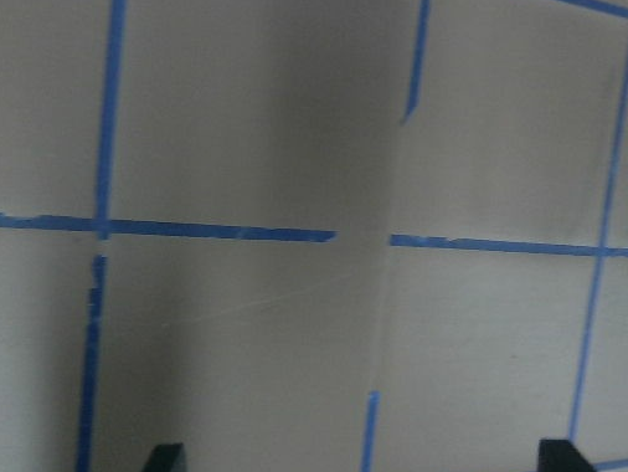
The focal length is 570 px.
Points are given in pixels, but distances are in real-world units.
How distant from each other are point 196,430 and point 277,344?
0.098 meters

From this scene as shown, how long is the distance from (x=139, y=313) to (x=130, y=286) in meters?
0.023

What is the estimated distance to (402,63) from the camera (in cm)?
52.9

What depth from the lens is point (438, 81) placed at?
545mm

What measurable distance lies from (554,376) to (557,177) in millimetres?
223

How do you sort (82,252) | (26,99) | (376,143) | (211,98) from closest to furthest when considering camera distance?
(26,99), (82,252), (211,98), (376,143)

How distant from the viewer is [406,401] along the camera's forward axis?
1.877 feet

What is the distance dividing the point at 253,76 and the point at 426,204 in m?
0.205

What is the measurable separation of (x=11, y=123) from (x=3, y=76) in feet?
0.104

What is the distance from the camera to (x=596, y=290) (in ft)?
2.120

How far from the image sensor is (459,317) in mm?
586

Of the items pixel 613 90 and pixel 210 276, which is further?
pixel 613 90

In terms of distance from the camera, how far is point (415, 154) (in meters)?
0.547

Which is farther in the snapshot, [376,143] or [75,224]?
[376,143]

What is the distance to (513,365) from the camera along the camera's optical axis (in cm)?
61.8

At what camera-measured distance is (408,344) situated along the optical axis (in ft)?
1.858

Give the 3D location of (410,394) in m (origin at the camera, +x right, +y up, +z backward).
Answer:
(0.096, -0.159, -0.573)

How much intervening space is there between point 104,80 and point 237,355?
244mm

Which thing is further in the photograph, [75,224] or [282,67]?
[282,67]

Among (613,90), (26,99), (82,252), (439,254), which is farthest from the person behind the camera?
(613,90)

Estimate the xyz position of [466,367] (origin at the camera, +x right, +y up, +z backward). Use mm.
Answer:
(158, -136, -595)

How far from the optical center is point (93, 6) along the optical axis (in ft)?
1.352

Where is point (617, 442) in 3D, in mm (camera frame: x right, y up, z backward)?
(360, -246, -675)
